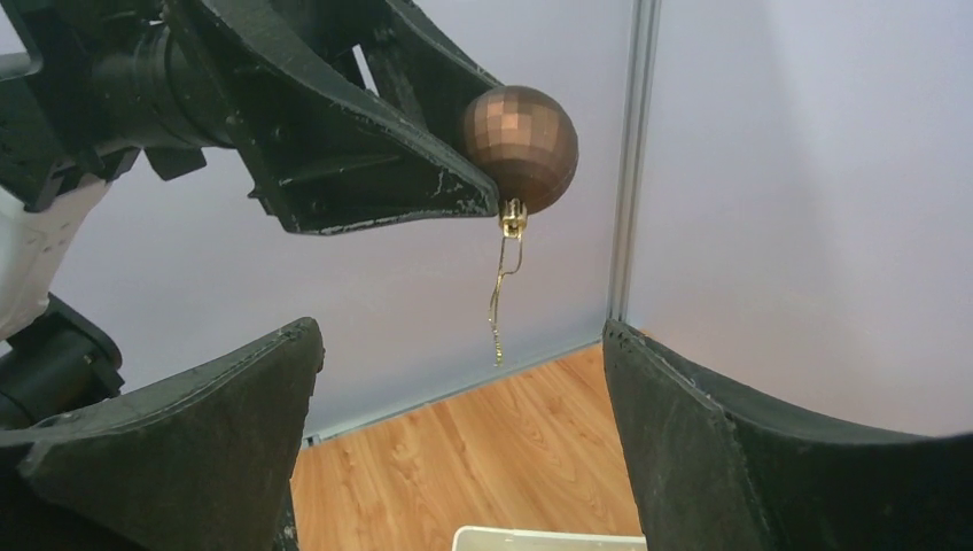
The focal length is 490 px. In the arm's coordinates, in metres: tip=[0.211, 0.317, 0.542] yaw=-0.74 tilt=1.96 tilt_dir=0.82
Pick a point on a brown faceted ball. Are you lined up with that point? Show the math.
Brown faceted ball: at (518, 126)
Going straight down, the gripper lands: below the picture
Offset right in the picture ≈ 0.020 m
Offset up in the picture ≈ 0.044 m
Picture right, in the arm's axes = (cos(yaw), sin(yaw)) = (cos(-0.74), sin(-0.74)) = (0.738, -0.674)
Picture up, in the arm's axes = (-sin(yaw), cos(yaw)) = (0.674, 0.738)
Move = offset right × picture right + offset up × picture up = 0.020 × (0.738, -0.674) + 0.044 × (0.674, 0.738) = (0.044, 0.019) m
Target = tip + move = (0.211, 0.317) + (0.044, 0.019) = (0.255, 0.336) m
Length of the move = √(0.044² + 0.019²) = 0.048 m
Lined up (within 0.02 m)? 0.048 ≥ 0.02, so no
